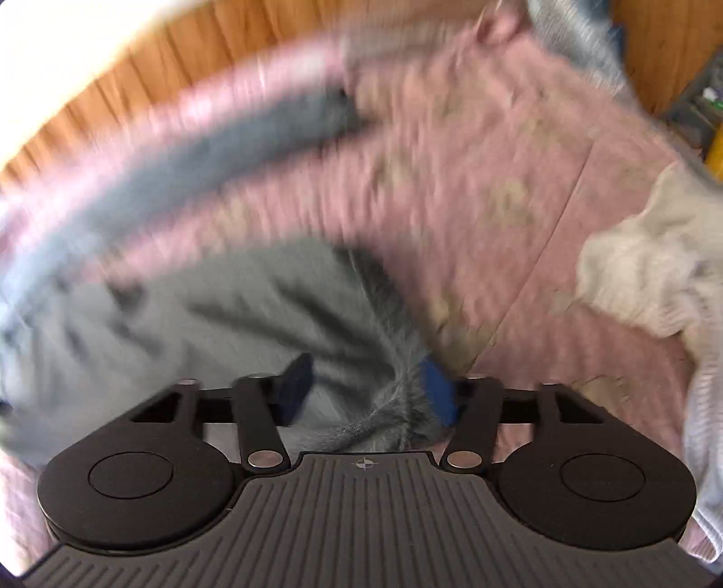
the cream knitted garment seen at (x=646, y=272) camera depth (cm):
18
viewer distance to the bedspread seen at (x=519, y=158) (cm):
29
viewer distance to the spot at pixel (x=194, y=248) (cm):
29
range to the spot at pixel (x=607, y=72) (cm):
37
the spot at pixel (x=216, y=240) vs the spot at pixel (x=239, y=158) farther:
spot at pixel (x=239, y=158)
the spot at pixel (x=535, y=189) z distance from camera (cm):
26
